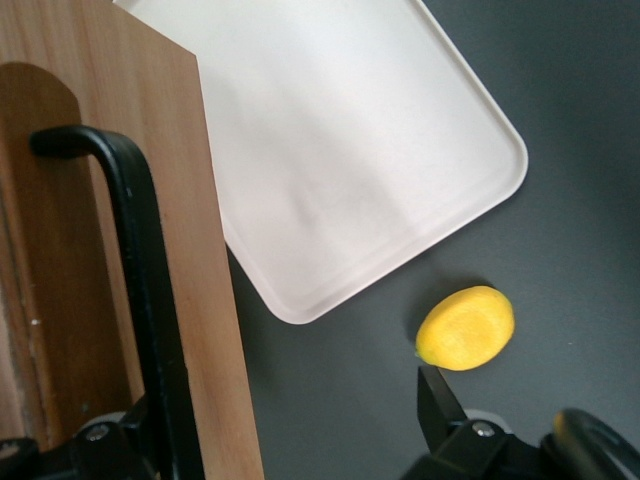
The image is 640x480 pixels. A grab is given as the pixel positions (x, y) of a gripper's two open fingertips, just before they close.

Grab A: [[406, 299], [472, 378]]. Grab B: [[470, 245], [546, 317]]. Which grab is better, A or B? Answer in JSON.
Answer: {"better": "A", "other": "slips"}

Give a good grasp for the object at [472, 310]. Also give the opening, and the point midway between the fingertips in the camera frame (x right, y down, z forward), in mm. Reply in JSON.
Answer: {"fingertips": [[425, 291], [500, 358]], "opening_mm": 85, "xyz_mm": [120, 73, 334]}

